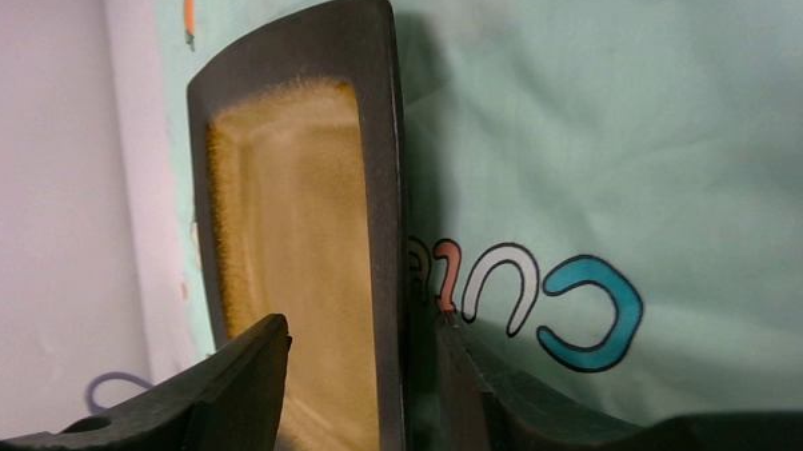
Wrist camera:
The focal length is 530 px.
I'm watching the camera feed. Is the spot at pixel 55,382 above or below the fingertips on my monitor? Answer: The spot at pixel 55,382 appears below the fingertips in the image.
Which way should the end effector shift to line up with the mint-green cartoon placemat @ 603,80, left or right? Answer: Right, no doubt.
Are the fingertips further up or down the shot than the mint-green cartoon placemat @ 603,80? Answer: The fingertips are further down in the shot.
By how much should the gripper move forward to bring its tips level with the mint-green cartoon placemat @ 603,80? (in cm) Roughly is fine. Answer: Roughly 1cm.
